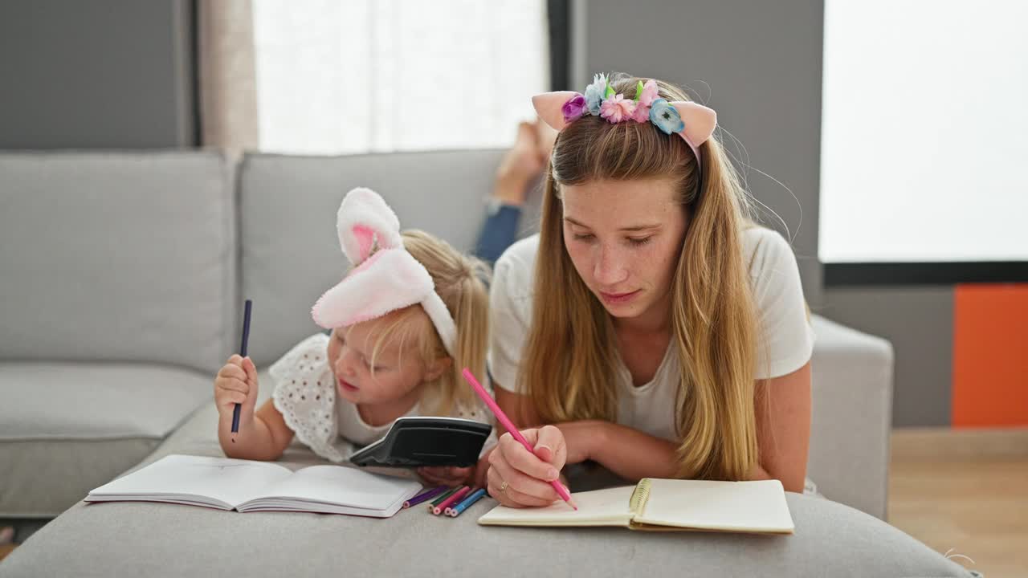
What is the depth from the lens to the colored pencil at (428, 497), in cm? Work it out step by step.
Edge pixels: (403, 503), (448, 488)
Physical size across the view: about 7.2 cm
Size in the image = sqrt((448 - 403)^2 + (503 - 488)^2) = 47 px
Focal length: about 840 px
Depth = focal length * physical size / size in the image = 840 * 7.2 / 47 = 128.7 cm
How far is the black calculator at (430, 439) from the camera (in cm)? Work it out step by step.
Edge pixels: (356, 451), (482, 450)
Physical size across the view: about 19.3 cm
Size in the image = sqrt((482 - 356)^2 + (451 - 450)^2) = 126 px
Depth = focal length * physical size / size in the image = 840 * 19.3 / 126 = 128.7 cm
